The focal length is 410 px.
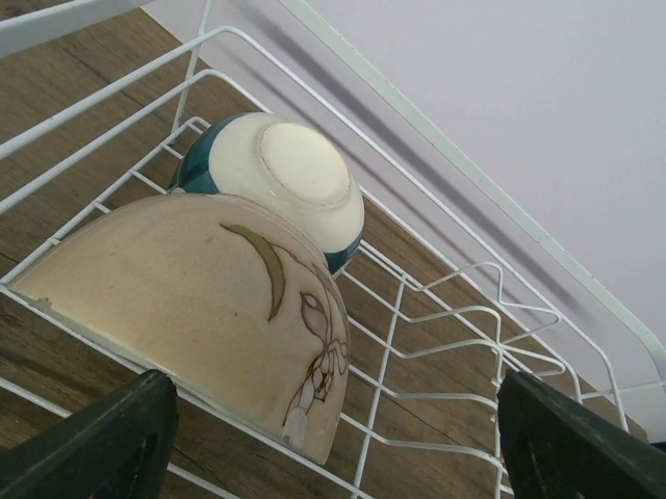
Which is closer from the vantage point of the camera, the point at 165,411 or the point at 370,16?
the point at 165,411

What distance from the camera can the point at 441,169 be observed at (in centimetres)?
35.3

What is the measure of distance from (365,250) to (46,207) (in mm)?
218

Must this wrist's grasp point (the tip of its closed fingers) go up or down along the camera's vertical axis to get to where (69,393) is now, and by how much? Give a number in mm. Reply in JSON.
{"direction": "down", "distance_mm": 27}

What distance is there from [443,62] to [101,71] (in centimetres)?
23.6

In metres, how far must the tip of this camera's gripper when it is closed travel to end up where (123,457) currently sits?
0.045

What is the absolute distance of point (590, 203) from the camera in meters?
0.331

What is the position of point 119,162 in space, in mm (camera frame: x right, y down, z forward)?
(-127, -52, 242)

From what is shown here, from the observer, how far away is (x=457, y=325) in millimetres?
364

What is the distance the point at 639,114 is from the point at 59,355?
373 mm

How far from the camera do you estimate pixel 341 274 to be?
1.004 ft

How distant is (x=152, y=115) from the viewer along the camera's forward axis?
275mm

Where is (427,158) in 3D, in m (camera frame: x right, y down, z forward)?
(0.083, -0.078, 0.349)

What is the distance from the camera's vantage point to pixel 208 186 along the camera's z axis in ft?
0.567

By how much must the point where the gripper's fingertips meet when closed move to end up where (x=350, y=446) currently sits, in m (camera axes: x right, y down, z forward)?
(0.010, 0.082, 0.144)

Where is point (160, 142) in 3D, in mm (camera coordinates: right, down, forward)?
(-111, -70, 263)

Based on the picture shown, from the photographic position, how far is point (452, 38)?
0.916 feet

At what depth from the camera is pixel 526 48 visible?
0.269m

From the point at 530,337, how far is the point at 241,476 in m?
0.349

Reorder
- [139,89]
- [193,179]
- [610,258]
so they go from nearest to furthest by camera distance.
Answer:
[193,179] < [139,89] < [610,258]

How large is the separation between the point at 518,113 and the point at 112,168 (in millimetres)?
281

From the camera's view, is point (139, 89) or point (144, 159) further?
point (139, 89)

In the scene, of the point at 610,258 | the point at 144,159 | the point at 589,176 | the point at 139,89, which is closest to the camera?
the point at 144,159

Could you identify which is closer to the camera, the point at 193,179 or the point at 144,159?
the point at 193,179

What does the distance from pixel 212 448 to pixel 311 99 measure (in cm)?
27.4

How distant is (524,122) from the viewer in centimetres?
30.3

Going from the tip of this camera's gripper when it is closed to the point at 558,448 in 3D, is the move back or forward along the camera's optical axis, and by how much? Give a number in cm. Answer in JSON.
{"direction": "back", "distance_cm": 2.5}
